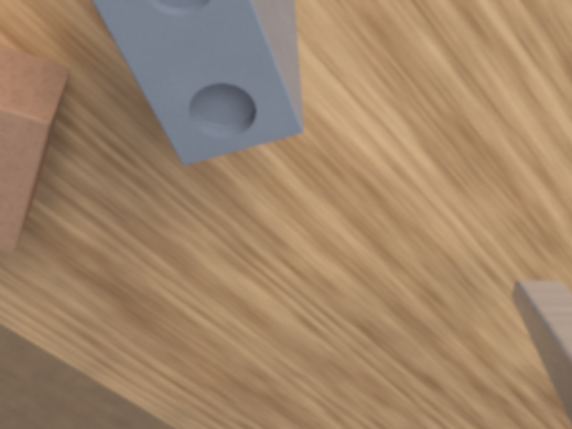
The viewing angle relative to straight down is 45 deg.
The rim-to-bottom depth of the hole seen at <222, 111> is 0.6 centimeters.
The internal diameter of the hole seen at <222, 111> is 1.8 centimeters.
